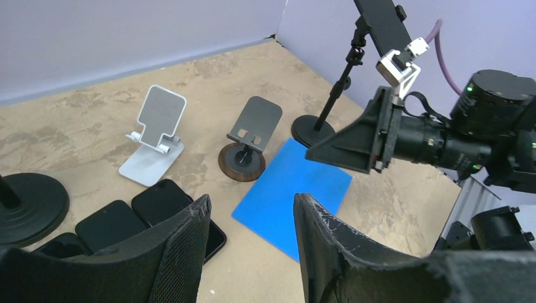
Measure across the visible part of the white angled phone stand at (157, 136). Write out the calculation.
Actual span ~ 15.8 cm
Opposite edges: (135, 180), (178, 95)
Span in pixels = sqrt((178 - 135)**2 + (180 - 95)**2) = 95 px
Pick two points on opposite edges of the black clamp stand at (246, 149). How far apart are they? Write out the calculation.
Actual span ~ 15.7 cm
Opposite edges: (234, 179), (267, 100)
Span in pixels = sqrt((267 - 234)**2 + (179 - 100)**2) = 86 px
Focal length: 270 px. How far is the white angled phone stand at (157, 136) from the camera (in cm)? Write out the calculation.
Depth = focal length * actual span / span in pixels = 270 * 15.8 / 95 = 44.9 cm
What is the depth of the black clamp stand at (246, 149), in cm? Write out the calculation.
Depth = focal length * actual span / span in pixels = 270 * 15.7 / 86 = 49.3 cm
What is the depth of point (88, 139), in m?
0.472
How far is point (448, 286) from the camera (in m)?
0.036
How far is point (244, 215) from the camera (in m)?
0.466
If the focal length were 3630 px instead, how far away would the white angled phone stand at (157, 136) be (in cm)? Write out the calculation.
Depth = focal length * actual span / span in pixels = 3630 * 15.8 / 95 = 603.7 cm
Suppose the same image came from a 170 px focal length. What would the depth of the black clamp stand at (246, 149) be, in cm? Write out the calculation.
Depth = focal length * actual span / span in pixels = 170 * 15.7 / 86 = 31.0 cm
